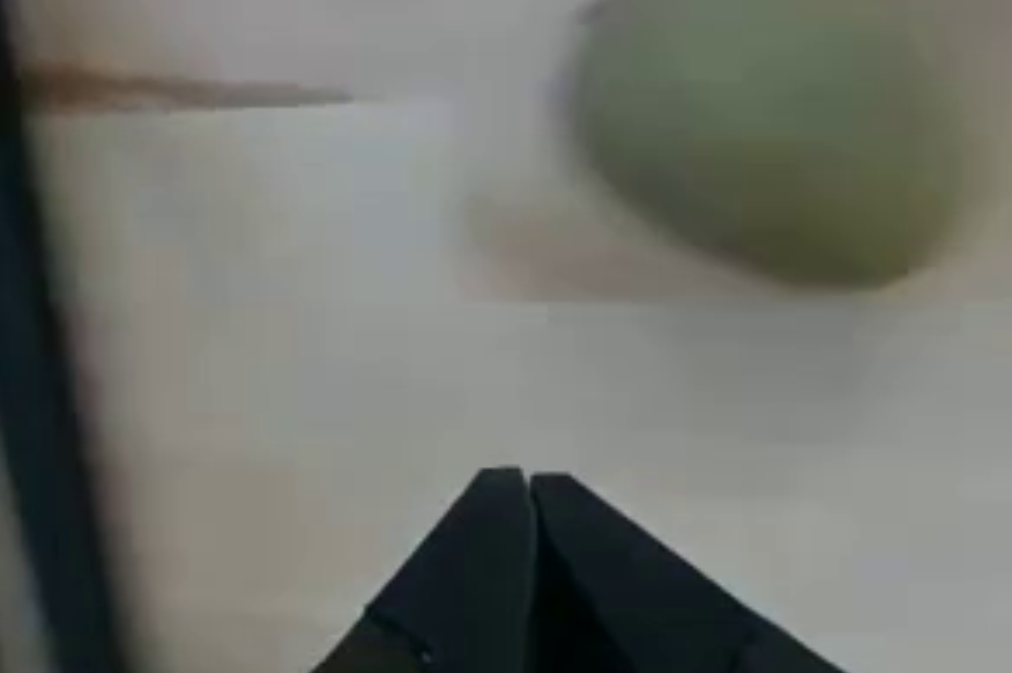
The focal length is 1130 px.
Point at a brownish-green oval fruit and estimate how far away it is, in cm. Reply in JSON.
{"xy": [760, 105], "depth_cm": 21.7}
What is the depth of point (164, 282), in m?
0.280
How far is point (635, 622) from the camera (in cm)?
7.2
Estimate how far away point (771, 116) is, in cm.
21.7
